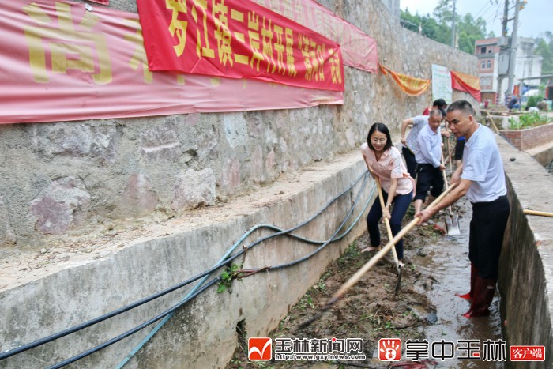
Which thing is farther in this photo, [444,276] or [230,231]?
[444,276]

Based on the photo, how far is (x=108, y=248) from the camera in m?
2.05

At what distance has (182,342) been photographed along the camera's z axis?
7.54ft

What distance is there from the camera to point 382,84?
8.52 metres

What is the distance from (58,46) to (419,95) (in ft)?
35.6

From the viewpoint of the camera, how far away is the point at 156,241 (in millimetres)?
2164

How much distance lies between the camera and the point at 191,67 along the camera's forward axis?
2924 mm

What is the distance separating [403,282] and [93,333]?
3038 millimetres

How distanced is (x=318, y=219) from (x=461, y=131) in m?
1.59

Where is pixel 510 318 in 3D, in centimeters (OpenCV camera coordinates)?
(162, 93, 274)

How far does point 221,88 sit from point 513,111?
1869 cm

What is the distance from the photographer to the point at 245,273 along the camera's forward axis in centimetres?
277

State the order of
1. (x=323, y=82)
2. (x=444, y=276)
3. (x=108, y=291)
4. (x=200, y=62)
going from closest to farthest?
(x=108, y=291) → (x=200, y=62) → (x=444, y=276) → (x=323, y=82)

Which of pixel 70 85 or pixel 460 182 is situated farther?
pixel 460 182

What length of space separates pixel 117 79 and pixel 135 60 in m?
0.20

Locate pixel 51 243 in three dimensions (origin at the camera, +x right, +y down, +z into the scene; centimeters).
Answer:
(-118, 31, 209)

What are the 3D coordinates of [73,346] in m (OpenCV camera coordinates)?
(-0.89, 0.71, 1.73)

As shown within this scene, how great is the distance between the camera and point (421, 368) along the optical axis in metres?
2.72

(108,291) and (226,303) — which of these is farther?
(226,303)

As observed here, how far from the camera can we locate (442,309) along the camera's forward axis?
3506 mm

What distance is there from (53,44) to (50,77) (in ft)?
0.58

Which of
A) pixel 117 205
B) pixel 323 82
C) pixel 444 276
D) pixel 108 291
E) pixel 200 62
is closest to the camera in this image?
pixel 108 291

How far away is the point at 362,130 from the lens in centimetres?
731
